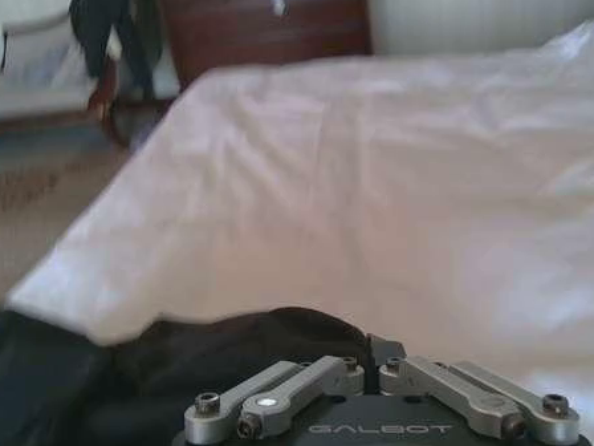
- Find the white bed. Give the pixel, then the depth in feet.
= (x=475, y=174), 2.7 ft
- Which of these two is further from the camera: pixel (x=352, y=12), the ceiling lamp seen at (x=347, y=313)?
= Not in frame
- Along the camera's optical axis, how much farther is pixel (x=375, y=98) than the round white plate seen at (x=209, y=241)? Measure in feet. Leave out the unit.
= Round white plate not visible
